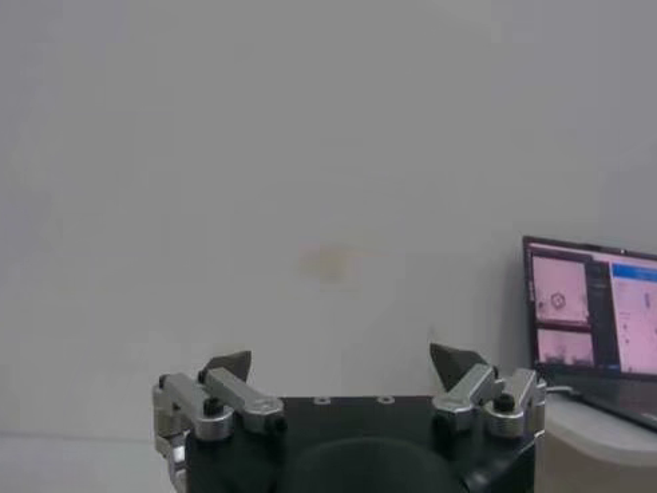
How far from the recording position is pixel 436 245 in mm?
814

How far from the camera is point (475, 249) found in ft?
2.715

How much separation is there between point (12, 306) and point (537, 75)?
1.022m

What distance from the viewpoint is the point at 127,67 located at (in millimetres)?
740

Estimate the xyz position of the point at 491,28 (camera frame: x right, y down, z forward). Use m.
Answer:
(0.316, -0.420, 0.857)

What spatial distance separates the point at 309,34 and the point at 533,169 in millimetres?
493

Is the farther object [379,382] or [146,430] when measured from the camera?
[379,382]

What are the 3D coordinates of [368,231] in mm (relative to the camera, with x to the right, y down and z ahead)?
(72, -27, 793)

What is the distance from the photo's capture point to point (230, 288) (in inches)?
29.31

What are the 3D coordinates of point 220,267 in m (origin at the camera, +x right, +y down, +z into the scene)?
(-0.183, 0.035, 0.744)

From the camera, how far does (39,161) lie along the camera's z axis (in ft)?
2.317

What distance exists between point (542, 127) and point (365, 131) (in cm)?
35.8

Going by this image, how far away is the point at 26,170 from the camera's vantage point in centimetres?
70.2

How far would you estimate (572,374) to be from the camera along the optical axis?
0.742m

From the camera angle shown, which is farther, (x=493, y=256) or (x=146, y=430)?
(x=493, y=256)

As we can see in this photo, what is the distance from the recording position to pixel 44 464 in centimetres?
58.2

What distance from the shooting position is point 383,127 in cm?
80.8

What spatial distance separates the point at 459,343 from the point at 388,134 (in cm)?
40.4

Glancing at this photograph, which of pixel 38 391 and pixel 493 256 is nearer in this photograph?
pixel 38 391

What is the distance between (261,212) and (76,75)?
1.238 feet

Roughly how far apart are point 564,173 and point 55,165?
0.922 m
